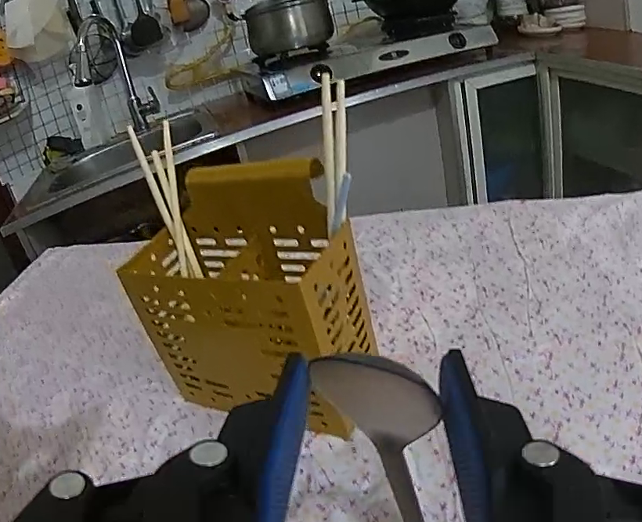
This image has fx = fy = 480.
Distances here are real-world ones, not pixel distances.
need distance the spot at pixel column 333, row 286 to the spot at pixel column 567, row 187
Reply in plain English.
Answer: It comes to 1.399 m.
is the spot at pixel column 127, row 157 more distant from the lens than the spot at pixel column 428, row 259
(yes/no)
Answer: Yes.
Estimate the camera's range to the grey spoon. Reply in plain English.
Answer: 0.116 m from the camera.
